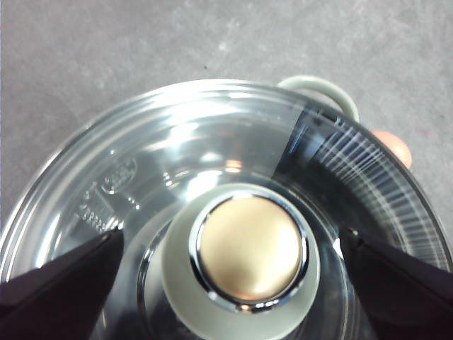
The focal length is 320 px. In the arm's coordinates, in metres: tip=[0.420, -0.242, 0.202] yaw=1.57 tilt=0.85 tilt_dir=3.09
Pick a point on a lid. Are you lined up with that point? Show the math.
Lid: pixel (159, 156)
Going straight down, the gripper lands at: (231, 235)
Error right in the picture ≈ -0.045 m
Error up in the picture ≈ 0.073 m
Picture right, in the arm's axes = (cos(yaw), sin(yaw)) = (cos(1.57), sin(1.57)) = (0.001, 1.000)
Picture up, in the arm's axes = (-sin(yaw), cos(yaw)) = (-1.000, 0.001)
Move = error right · picture right + error up · picture up = -0.045 · (0.001, 1.000) + 0.073 · (-1.000, 0.001) = (-0.073, -0.045) m
Goal = tip + move = (0.420, -0.242) + (-0.073, -0.045) = (0.347, -0.287) m
Length of the move = √((-0.073)² + (-0.045)²) = 0.086 m
Lined up (within 0.02 m)? 0.086 ≥ 0.02, so no
